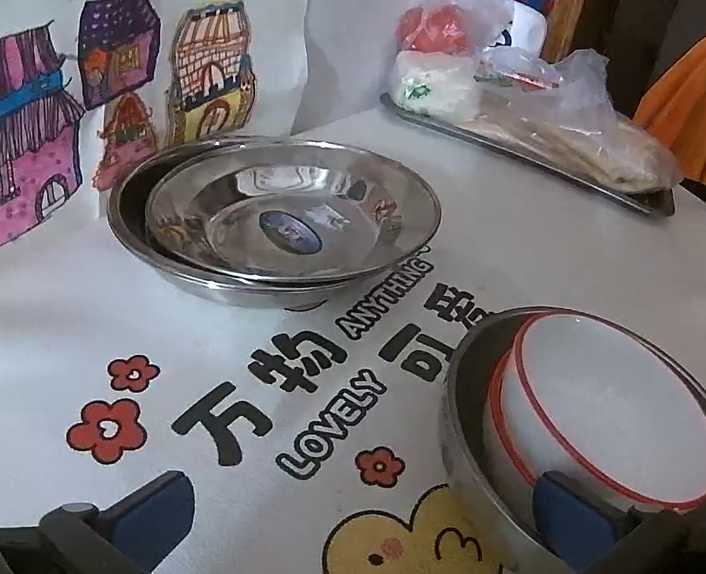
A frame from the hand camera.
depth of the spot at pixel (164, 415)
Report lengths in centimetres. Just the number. 21
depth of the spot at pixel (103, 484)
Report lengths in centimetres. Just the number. 18
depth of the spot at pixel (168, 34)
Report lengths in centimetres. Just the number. 29
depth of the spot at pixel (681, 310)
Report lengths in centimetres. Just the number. 35
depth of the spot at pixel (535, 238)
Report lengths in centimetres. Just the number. 38
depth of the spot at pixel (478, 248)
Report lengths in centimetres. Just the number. 36
